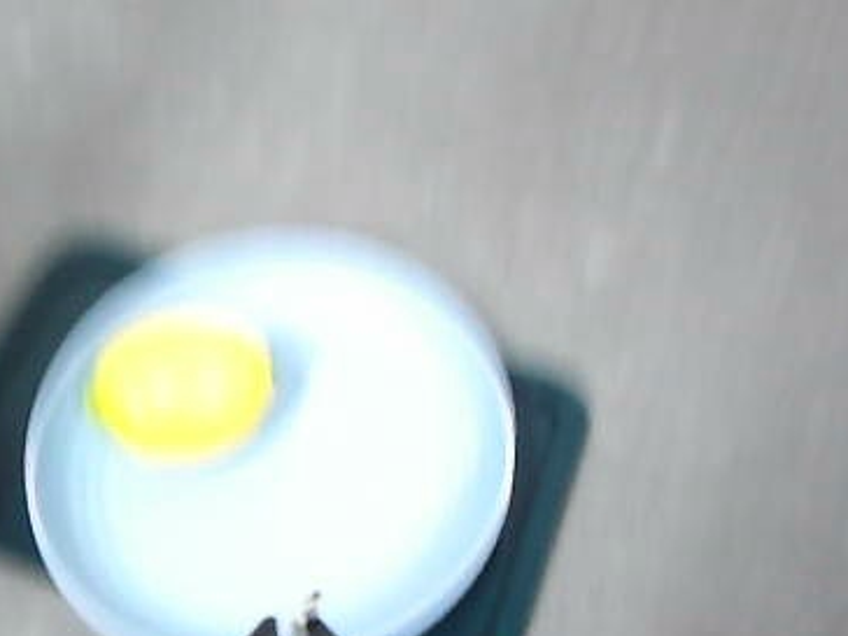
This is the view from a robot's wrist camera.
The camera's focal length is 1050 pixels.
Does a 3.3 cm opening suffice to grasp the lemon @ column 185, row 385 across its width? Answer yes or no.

No.

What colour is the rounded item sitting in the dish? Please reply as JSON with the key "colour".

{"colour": "yellow"}

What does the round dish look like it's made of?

Smooth plastic or glazed ceramic

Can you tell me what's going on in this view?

A round, pale dish holds a single yellow, lemon-like object near its left side. The dish sits over a dark teal, round-cornered rectangular item on a greyish surface. The picture is blurry and overexposed, and small dark tips show at the bottom edge.

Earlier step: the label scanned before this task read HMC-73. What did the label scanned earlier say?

HMC-73

